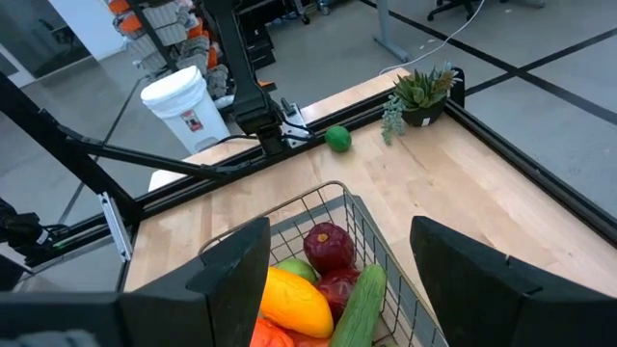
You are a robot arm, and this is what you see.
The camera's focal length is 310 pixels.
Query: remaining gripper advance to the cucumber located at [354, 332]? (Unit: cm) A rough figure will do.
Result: 14cm
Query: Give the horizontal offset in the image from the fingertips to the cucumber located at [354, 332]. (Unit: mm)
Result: 34mm to the right
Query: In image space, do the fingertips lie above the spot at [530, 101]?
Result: no
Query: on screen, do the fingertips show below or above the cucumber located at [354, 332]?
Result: above
